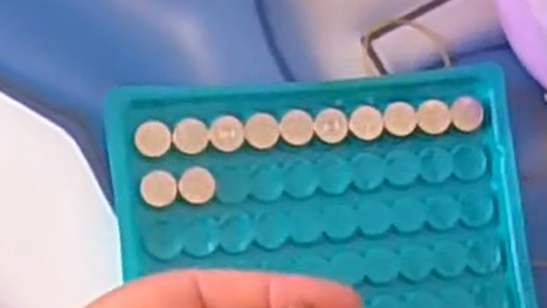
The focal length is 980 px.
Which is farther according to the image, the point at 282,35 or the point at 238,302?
the point at 282,35

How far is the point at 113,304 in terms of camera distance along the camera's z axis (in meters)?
0.23

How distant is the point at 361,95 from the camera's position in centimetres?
32.7

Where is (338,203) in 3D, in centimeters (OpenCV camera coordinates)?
(2.1, 1.6, 31.7)

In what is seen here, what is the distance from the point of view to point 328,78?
32.8cm

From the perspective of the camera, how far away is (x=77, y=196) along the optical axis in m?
0.30

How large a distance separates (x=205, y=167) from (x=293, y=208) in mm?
31

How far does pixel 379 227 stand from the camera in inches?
12.54

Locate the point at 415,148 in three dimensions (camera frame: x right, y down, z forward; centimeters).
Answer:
(4.7, -0.2, 32.4)

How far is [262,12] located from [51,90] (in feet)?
0.24

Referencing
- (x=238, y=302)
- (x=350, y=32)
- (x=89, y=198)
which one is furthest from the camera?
(x=350, y=32)

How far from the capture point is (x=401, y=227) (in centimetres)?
31.9

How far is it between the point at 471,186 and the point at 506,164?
1.4 centimetres

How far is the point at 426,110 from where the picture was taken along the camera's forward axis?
1.060ft

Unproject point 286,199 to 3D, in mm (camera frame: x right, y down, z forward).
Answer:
(4, 15, 314)

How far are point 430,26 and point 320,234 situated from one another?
85 mm

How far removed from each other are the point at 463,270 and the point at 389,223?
29 millimetres

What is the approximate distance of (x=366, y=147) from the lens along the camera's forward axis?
32.1 centimetres

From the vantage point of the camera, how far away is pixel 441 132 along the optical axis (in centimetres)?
32.4

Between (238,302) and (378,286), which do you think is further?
(378,286)

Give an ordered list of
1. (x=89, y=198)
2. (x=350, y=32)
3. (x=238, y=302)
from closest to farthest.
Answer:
(x=238, y=302), (x=89, y=198), (x=350, y=32)

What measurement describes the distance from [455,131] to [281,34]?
0.217 ft

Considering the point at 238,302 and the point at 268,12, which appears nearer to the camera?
the point at 238,302
